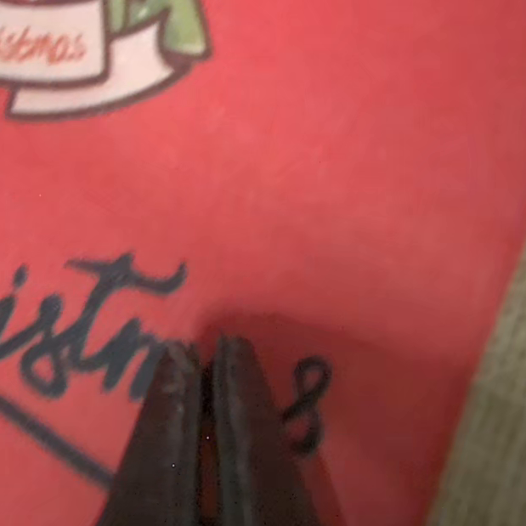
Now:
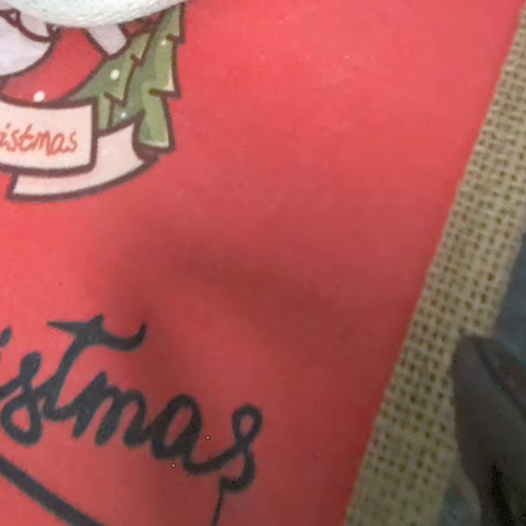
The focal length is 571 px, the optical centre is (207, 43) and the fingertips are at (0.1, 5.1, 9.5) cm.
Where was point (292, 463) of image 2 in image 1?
[370, 425]
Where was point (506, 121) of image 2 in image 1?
out of view
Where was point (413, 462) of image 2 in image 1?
[525, 431]
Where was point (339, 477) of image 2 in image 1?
[430, 443]
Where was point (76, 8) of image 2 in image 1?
out of view
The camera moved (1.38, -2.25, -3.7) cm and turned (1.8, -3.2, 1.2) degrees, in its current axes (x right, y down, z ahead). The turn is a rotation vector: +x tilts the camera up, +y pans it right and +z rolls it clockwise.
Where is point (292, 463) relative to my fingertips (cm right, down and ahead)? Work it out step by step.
Match in image 1: (370, 425)
Lens distortion: small
Corrected for the turn = (370, 425) rotated by (-1.8, 3.2, -1.2) degrees = (418, 455)
Disparity in x = 418 - 292 = 126 px
Pixels from centre = 418 - 207 = 211 px
Depth = (focal length × move right - pixels from centre × move ahead) / disparity = (571 × 1.38 - 211 × (-3.7)) / 126 = (787.98 - (-780.7)) / 126 = 1568.68 / 126 = 12.4 cm
Right of the camera ≈ 1.9 cm
Down from the camera ≈ 8.5 cm
From the fingertips = (right, down, depth) - fingertips = (1.9, 8.5, 12.4) - (0.1, 5.1, 9.5) = (1.8, 3.4, 2.9) cm
Between the fingers? no
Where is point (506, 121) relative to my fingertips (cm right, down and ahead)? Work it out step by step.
Match in image 1: out of view, so can't triangulate
Depth ≈ 13.3 cm
Right of the camera = (x - centre x) × depth / focal length = (506 - 207) × 13.3 / 571 = 7.0 cm
Down from the camera = (y - centre y) × depth / focal length = (121 - 43) × 13.3 / 571 = 1.8 cm
From the fingertips = (right, down, depth) - fingertips = (7.0, 1.8, 13.3) - (0.1, 5.1, 9.5) = (6.9, -3.3, 3.8) cm
Between the fingers? no
